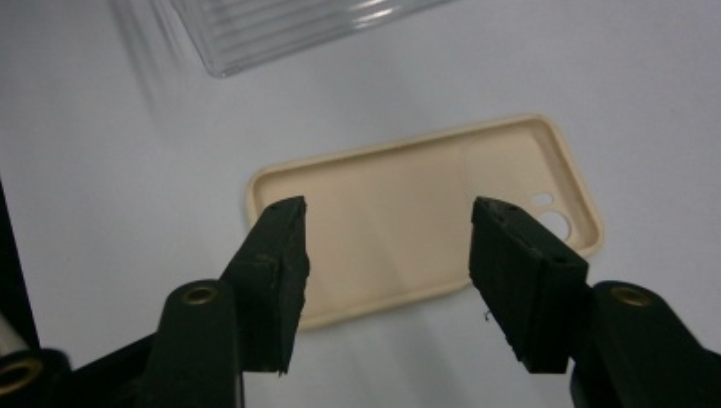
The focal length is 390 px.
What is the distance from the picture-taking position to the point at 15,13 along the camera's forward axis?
22.8 centimetres

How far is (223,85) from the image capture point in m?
0.220

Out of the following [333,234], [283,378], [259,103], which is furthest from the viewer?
[259,103]

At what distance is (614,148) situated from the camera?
0.219 meters

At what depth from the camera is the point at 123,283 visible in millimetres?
183

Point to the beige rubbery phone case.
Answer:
(416, 221)

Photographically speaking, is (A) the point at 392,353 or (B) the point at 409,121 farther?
(B) the point at 409,121

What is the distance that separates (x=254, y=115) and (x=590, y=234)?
0.188 m

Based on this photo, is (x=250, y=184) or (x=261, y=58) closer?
(x=250, y=184)

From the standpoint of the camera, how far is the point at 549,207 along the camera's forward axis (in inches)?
8.09

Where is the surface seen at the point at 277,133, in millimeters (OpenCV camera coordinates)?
(-45, -38, 212)

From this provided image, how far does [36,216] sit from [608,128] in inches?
12.15

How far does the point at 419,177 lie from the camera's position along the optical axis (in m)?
0.207

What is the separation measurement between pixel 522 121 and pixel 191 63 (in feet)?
0.626

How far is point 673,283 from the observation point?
0.643 feet

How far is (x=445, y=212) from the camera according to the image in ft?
0.662

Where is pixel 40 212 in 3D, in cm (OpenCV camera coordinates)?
(-16.0, 0.5, 19.2)

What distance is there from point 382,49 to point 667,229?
0.184 meters
